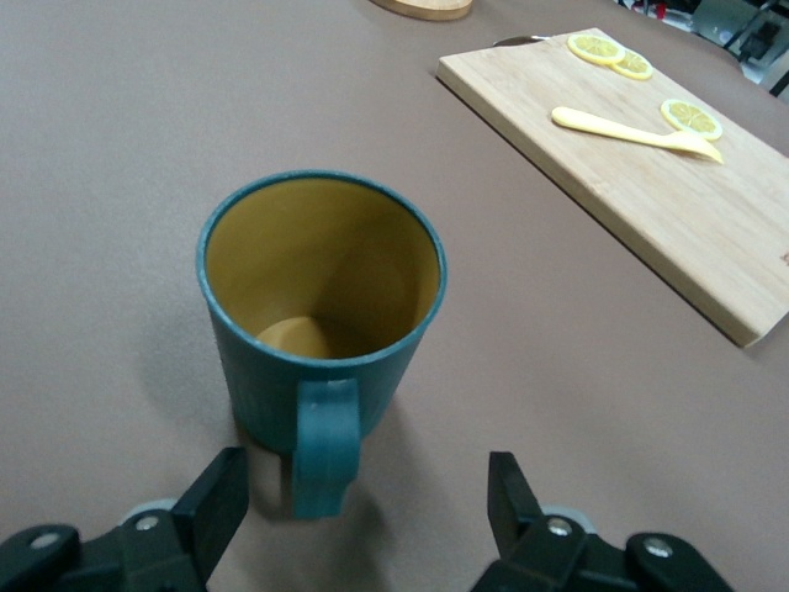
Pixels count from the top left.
1. Assuming the gripper stays put, which way should the cutting board at pixel (705, 221) be moved to align with it? Choose left or right.
[A] right
[B] left
[B] left
2. Which sideways direction, as seen in the image, moves the gripper away from the cup?
[A] right
[B] left
[A] right
3. The cutting board at pixel (705, 221) is the goal; which way does the cup move relative to the camera: farther or closer?
[A] farther
[B] closer
[A] farther
